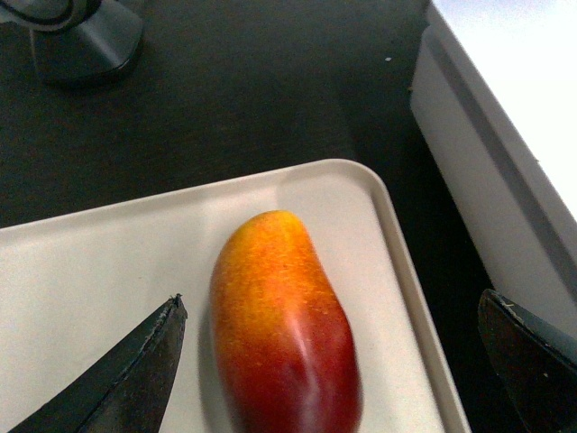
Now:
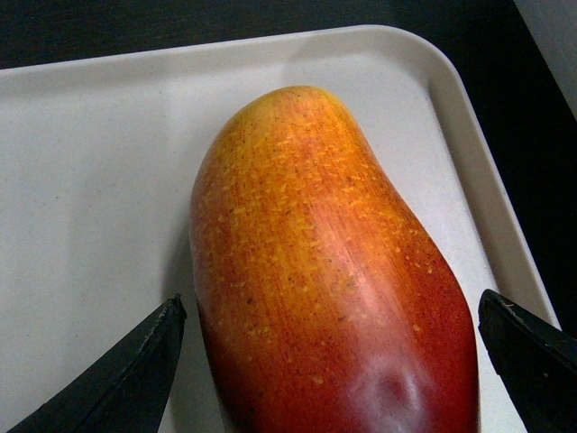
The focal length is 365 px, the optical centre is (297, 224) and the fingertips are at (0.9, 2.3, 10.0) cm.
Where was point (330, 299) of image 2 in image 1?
[266, 325]
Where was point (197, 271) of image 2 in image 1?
[211, 315]
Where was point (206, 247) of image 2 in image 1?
[214, 303]
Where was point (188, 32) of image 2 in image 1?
[220, 168]
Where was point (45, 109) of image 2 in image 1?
[135, 224]
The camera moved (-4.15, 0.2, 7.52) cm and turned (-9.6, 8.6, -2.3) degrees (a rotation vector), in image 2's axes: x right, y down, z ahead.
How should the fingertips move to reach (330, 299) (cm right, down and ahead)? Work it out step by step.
Same point in image 1: (266, 325)
Lens distortion: small
With the camera's turn undone = (266, 325) rotated by (9.6, -8.6, 2.3) degrees = (209, 261)
Shift in x = 209 - 330 = -121 px
Pixels from centre = 209 - 297 = -88 px
Depth = (focal length * move right - pixels from centre * move ahead) / shift = (365 * (-4.15) - (-88) * 7.52) / (-121) = (-1514.75 - (-661.76)) / (-121) = -852.99 / (-121) = 7.0 cm
Right of the camera = (x - centre x) * depth / focal length = (330 - 297) * 7.0 / 365 = 0.6 cm
Down from the camera = (y - centre y) * depth / focal length = (299 - 224) * 7.0 / 365 = 1.4 cm
From the fingertips = (right, down, depth) - fingertips = (0.6, 1.4, 7.0) - (0.9, 2.3, 10.0) = (-0.3, -0.9, -3.0) cm
Between the fingers? no
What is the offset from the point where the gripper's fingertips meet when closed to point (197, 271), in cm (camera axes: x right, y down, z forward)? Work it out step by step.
Same point in image 1: (211, 315)
Lens distortion: small
With the camera's turn undone = (211, 315) rotated by (9.6, -8.6, 2.3) degrees = (151, 250)
Shift in x = 151 - 197 = -46 px
Pixels from centre = 151 - 297 = -146 px
Depth = (focal length * move right - pixels from centre * move ahead) / shift = (365 * (-4.15) - (-146) * 7.52) / (-46) = (-1514.75 - (-1097.92)) / (-46) = -416.83 / (-46) = 9.1 cm
Right of the camera = (x - centre x) * depth / focal length = (197 - 297) * 9.1 / 365 = -2.5 cm
Down from the camera = (y - centre y) * depth / focal length = (271 - 224) * 9.1 / 365 = 1.2 cm
From the fingertips = (right, down, depth) - fingertips = (-2.5, 1.2, 9.1) - (0.9, 2.3, 10.0) = (-3.4, -1.1, -0.9) cm
Between the fingers? maybe
